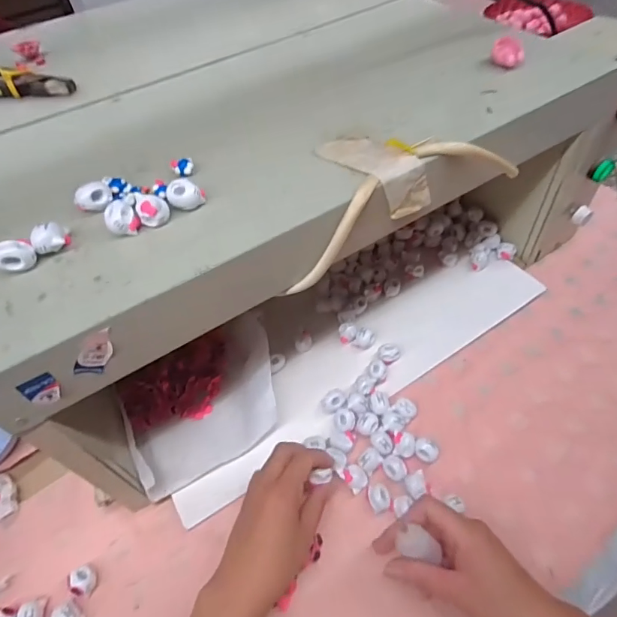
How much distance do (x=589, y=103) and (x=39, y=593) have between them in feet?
2.429

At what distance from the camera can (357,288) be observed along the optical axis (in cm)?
57.9

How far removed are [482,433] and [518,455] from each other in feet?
0.124

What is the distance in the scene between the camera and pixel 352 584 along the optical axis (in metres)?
0.424

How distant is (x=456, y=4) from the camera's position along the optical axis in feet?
2.939

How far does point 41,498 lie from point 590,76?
706 millimetres

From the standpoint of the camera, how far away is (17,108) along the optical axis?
44.6cm

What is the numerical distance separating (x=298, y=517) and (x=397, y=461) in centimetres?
12.2

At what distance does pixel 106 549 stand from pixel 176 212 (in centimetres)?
35.3

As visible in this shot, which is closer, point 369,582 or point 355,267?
point 369,582

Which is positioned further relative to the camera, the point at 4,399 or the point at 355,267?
the point at 355,267

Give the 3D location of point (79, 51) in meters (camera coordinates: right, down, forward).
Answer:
(-0.305, -0.343, 0.545)

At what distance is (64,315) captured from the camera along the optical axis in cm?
27.0

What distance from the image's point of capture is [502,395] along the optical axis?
505 millimetres

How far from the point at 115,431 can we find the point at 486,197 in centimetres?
54.9

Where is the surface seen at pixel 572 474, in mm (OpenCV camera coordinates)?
(257, 160, 446)

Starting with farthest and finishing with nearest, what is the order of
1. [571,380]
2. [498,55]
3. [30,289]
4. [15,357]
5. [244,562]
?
[571,380]
[498,55]
[244,562]
[30,289]
[15,357]

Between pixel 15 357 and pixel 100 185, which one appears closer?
pixel 15 357

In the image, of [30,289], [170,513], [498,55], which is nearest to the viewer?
[30,289]

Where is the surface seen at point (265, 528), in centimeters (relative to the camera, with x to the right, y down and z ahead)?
(-3.6, 17.8, 37.1)

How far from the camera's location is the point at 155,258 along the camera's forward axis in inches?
11.64

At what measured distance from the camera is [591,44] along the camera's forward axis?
431mm

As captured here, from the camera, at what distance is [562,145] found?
48.2 centimetres
